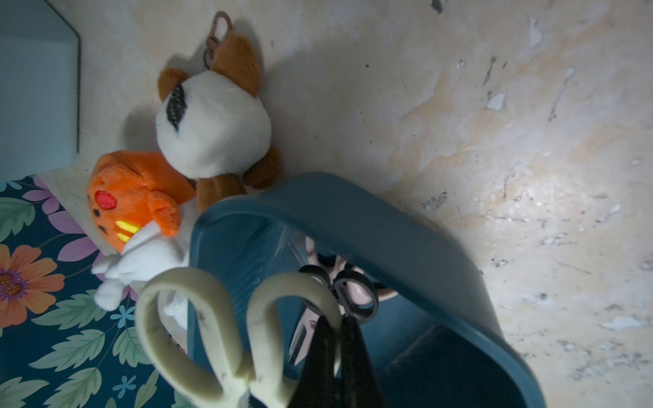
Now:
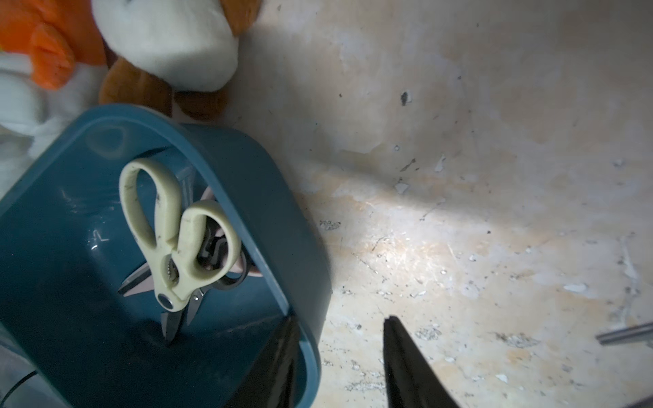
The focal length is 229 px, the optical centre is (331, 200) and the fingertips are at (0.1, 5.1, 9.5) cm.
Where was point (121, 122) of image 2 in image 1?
[213, 223]
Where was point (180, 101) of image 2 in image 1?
[248, 181]
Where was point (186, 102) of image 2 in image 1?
[252, 178]
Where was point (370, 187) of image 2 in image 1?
[457, 129]
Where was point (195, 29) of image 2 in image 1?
[225, 113]
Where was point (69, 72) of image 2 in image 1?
[178, 214]
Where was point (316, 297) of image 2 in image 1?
[469, 288]
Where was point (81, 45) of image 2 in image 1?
[176, 190]
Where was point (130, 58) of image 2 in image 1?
[202, 175]
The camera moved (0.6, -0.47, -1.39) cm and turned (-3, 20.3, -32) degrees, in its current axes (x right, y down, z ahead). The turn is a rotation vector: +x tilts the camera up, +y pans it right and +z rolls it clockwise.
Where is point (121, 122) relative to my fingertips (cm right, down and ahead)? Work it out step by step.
Match in image 1: (213, 223)
Lens distortion: small, but non-square pixels can throw off triangulation
Depth ≈ 9.2 cm
Right of the camera = (x − centre x) × depth / focal length = (121 − 331) × 9.2 / 229 = -8.4 cm
Down from the camera = (y − centre y) × depth / focal length = (122 − 200) × 9.2 / 229 = -3.1 cm
Offset = (right, down, depth) − fingertips = (-8.4, -3.1, 9.2) − (0.1, 5.1, 9.5) = (-8.5, -8.2, -0.3) cm
If I closed now, would that point be between the fingertips? no
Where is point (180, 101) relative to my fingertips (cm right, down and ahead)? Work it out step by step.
Match in image 1: (248, 181)
Lens distortion: small, but non-square pixels can throw off triangulation
Depth ≈ 12.6 cm
Right of the camera ≈ -8.4 cm
Down from the camera ≈ -5.1 cm
Offset = (right, down, depth) − fingertips = (-8.4, -5.1, 12.6) − (0.1, 5.1, 9.5) = (-8.5, -10.2, 3.1) cm
If I closed now, would that point be between the fingertips? no
